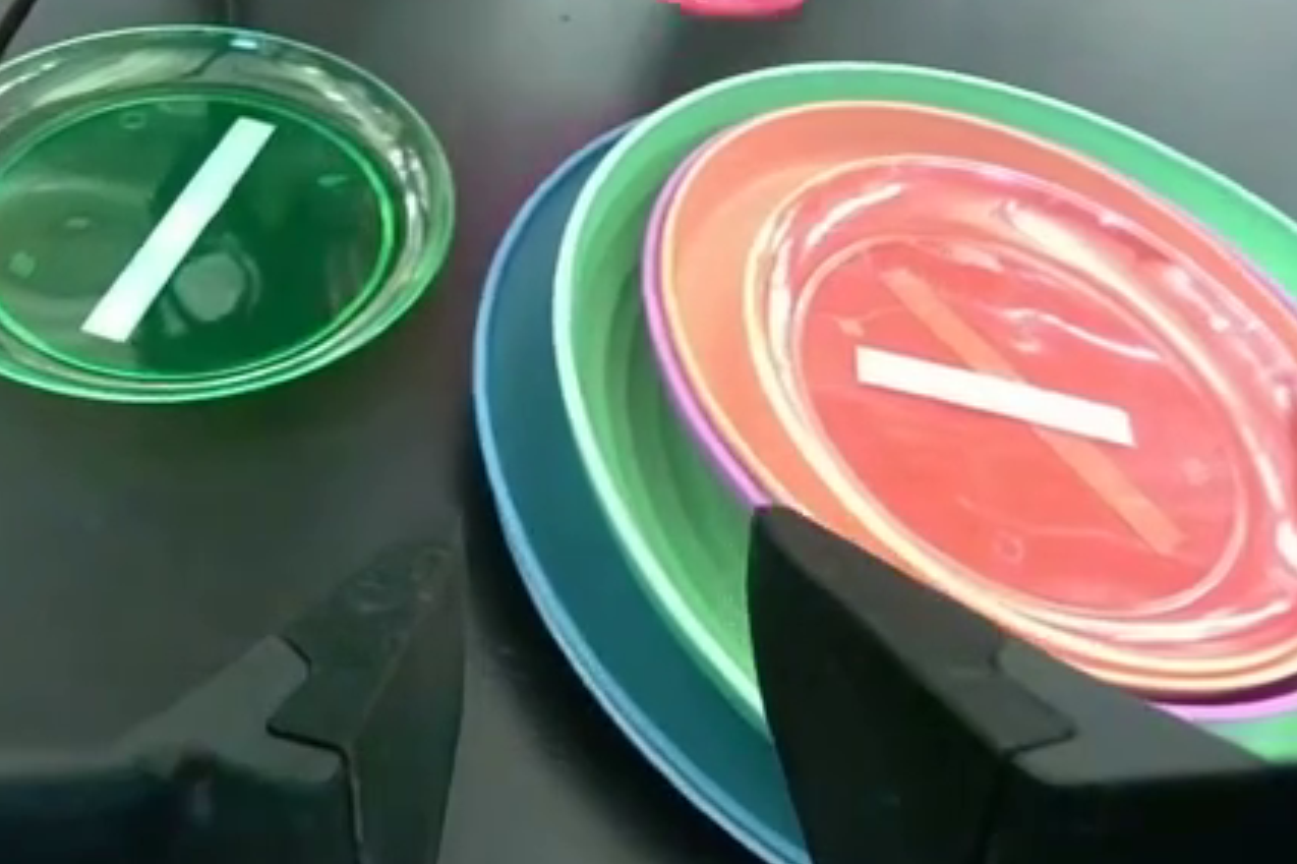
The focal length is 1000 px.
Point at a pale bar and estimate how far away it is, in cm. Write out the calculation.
Location: (1060, 407)
Edges: (860, 363), (1130, 428)
Apparent span = √((1130 - 860)² + (428 - 363)²) = 278 px
Real span ≈ 7.1 cm
Depth = focal length × real span / apparent span = 1000 × 7.1 / 278 = 25.5 cm
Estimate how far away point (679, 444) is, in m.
0.215
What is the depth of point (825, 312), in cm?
25.4
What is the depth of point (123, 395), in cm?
23.7
